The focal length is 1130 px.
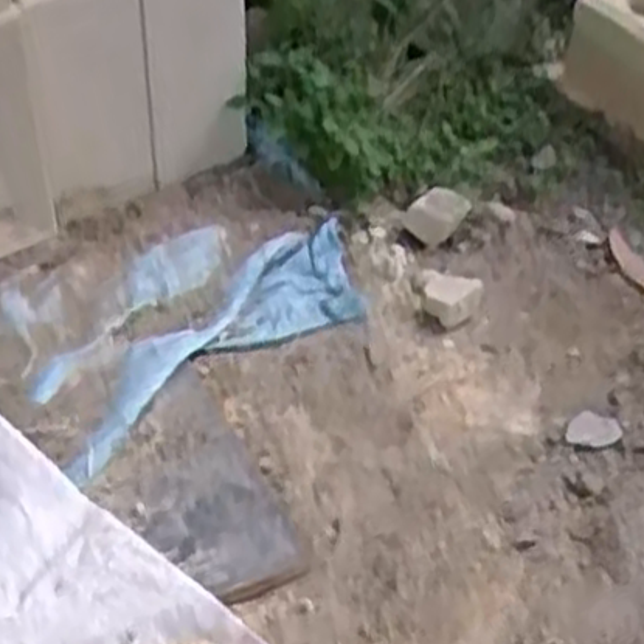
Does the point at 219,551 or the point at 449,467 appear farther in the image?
the point at 449,467

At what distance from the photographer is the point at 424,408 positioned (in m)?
0.893

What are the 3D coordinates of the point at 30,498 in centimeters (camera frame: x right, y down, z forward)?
(-20.1, 12.1, 75.8)

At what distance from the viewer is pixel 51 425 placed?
2.677ft

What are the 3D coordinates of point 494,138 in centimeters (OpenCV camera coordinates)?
(17.3, -18.2, 120.7)

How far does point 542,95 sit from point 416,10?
162 mm

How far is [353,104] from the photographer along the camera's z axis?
1.113 metres

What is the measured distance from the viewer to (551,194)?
114.8 cm

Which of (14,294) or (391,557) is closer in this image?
(391,557)

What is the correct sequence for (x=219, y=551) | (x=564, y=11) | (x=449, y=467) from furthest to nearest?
(x=564, y=11)
(x=449, y=467)
(x=219, y=551)

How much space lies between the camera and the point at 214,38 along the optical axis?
1.092 m

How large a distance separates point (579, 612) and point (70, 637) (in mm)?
327

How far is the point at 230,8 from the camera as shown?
109.0 cm

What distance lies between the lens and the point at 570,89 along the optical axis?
1.279 metres

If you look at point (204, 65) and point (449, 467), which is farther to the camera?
point (204, 65)

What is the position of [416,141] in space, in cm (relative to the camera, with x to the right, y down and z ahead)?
(9.1, -17.3, 116.2)

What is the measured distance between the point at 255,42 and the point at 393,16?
161 mm

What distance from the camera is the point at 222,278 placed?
99.1 centimetres

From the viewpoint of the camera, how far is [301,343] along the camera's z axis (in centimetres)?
94.0

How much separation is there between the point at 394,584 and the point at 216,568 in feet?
0.393

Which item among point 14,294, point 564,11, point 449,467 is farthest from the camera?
point 564,11

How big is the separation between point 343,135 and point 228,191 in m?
0.119

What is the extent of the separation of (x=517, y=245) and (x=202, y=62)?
1.114ft
